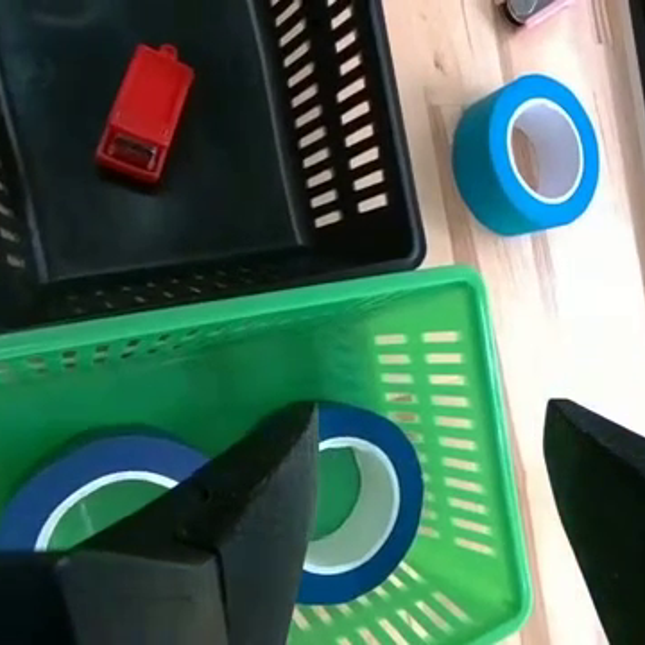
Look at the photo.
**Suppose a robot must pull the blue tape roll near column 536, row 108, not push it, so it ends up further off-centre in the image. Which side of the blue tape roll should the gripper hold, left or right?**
right

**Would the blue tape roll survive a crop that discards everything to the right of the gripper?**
no

